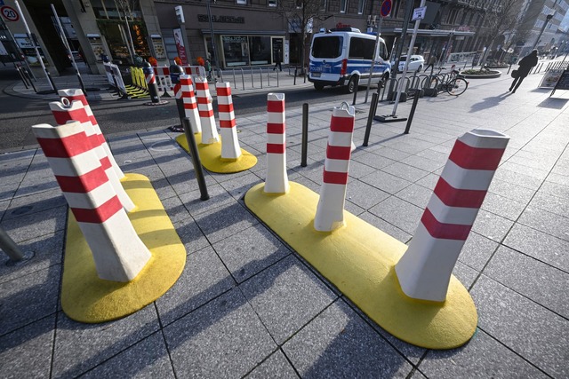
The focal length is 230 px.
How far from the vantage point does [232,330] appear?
71.9 inches

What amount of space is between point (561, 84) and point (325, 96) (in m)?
10.9

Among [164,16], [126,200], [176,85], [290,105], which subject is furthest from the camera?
[164,16]

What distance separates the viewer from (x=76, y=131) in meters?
1.73

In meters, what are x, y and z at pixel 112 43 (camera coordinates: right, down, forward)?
(-14.15, -12.00, 19.27)

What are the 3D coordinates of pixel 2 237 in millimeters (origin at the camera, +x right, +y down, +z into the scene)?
(-2722, 463, 2258)

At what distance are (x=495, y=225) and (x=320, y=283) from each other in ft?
8.20

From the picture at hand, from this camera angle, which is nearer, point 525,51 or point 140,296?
point 140,296

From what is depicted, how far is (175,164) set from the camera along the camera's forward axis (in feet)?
15.2

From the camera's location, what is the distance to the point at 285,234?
2.76 metres

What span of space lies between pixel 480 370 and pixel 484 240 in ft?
5.35

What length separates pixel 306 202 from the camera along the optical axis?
129 inches

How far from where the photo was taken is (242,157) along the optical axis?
4734mm

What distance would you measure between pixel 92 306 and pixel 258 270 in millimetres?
1408

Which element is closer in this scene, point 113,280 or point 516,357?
point 516,357

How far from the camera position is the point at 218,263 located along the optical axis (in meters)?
2.44

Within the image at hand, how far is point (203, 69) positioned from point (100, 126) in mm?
5328

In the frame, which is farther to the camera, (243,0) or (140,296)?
(243,0)

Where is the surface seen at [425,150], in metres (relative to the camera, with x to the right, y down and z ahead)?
(3.23, -0.90, 5.38)

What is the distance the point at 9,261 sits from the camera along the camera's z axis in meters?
2.45

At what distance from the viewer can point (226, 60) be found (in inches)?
928

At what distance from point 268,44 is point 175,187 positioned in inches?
1044

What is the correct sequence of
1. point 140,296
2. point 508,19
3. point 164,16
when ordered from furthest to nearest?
point 508,19, point 164,16, point 140,296
